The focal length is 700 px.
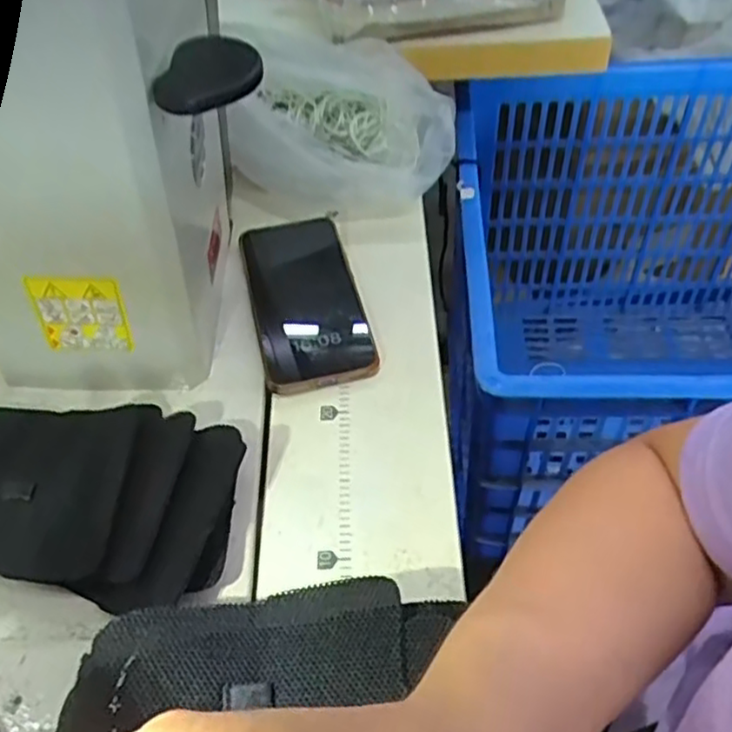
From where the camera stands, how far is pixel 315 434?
43.7 centimetres

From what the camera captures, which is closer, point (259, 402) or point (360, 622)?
point (360, 622)

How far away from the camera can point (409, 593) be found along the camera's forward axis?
37.0 cm

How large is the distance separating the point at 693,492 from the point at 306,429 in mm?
227

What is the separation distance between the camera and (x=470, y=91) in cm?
73.3

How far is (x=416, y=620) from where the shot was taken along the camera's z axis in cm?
30.8

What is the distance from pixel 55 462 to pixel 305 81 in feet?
1.184

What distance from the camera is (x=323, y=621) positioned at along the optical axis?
31.3 cm

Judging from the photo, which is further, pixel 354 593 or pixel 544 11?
pixel 544 11

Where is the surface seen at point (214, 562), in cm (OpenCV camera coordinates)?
(-7.8, 10.2, 35.9)

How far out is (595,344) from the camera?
1.027 meters

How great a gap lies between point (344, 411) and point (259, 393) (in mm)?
56

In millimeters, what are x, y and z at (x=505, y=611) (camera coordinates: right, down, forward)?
(46, 81, 229)

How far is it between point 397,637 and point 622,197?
725 mm

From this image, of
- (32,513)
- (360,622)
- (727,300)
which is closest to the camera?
(360,622)

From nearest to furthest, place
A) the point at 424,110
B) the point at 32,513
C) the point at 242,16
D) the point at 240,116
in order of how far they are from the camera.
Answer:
1. the point at 32,513
2. the point at 240,116
3. the point at 424,110
4. the point at 242,16

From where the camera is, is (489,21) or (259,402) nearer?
(259,402)

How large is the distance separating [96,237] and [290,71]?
0.290 meters

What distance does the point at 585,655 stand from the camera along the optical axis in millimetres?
233

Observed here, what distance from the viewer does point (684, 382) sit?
1.663 ft

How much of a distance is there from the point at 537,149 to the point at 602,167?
12.00 inches

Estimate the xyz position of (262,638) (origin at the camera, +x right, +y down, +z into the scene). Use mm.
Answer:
(-46, 121, 309)

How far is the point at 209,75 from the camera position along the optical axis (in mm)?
309
